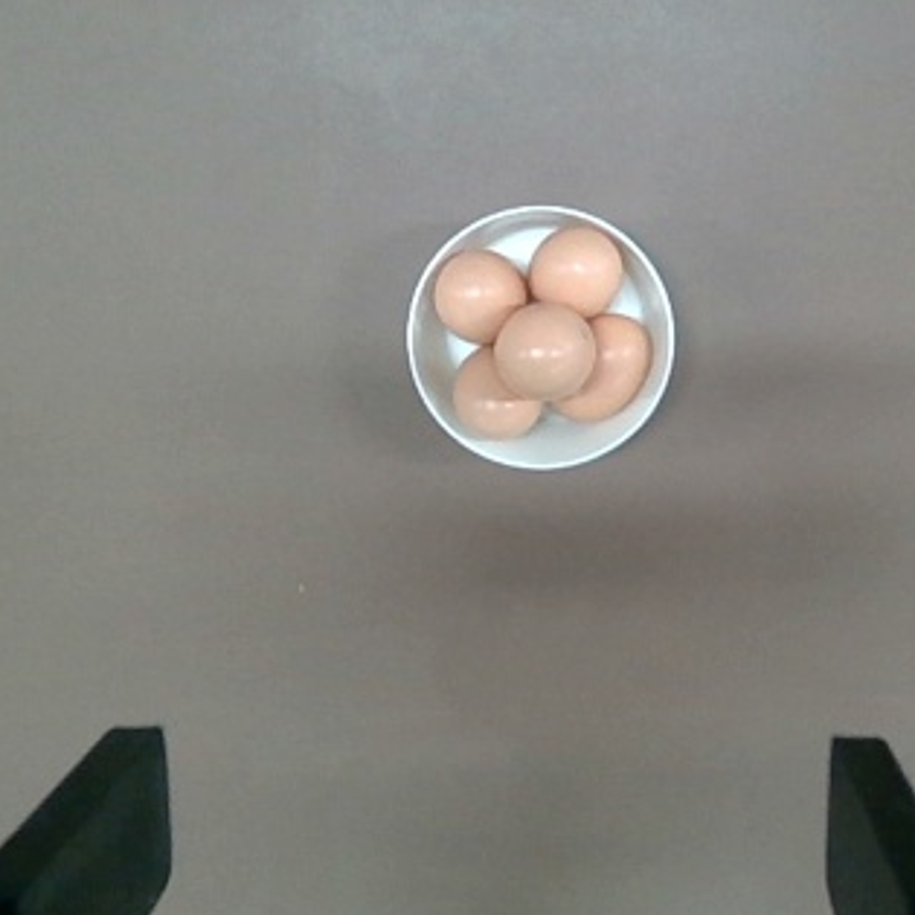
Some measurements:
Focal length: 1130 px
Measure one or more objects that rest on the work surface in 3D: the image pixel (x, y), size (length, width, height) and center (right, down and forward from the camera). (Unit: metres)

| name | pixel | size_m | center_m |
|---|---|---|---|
| white bowl | [434, 355] | [0.120, 0.116, 0.038] | [0.041, -0.057, 0.526] |

